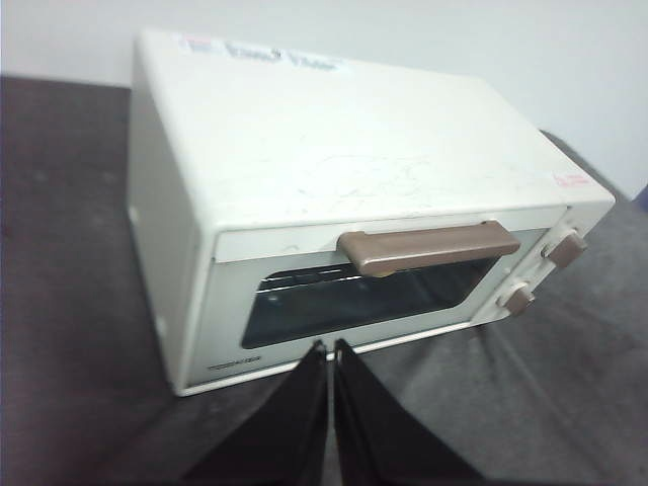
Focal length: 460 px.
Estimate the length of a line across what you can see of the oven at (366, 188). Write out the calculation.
Real size ≈ 28.0 cm
Edges: (335, 58), (404, 342)
Apparent size = √((404 - 335)² + (342 - 58)²) = 292 px
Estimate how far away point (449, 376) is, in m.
0.472
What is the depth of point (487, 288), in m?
0.448
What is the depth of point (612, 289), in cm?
69.5
